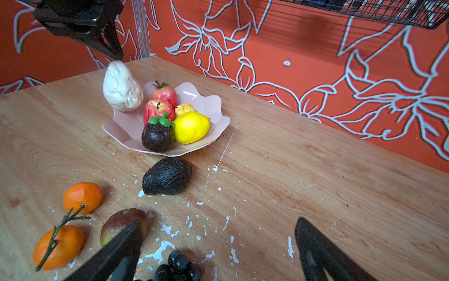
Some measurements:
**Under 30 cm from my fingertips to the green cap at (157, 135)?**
yes

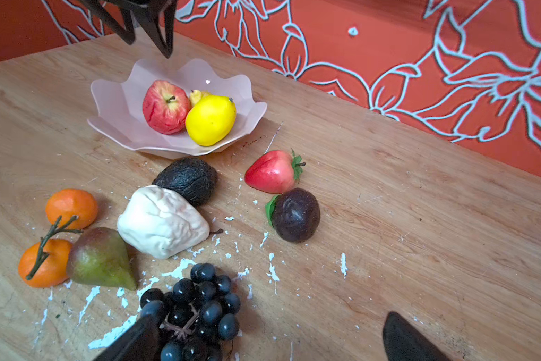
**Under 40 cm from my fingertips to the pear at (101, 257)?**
yes

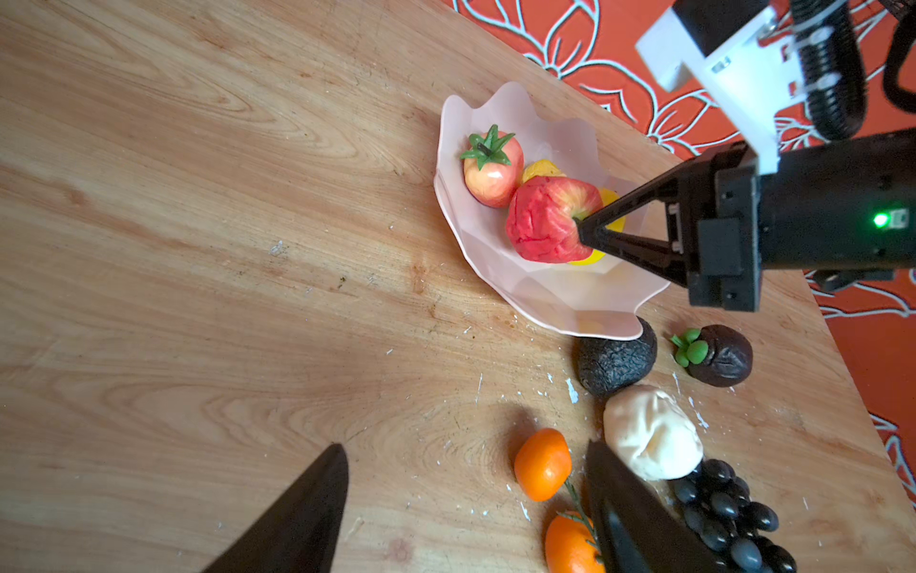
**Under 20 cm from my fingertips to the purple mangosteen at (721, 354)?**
no

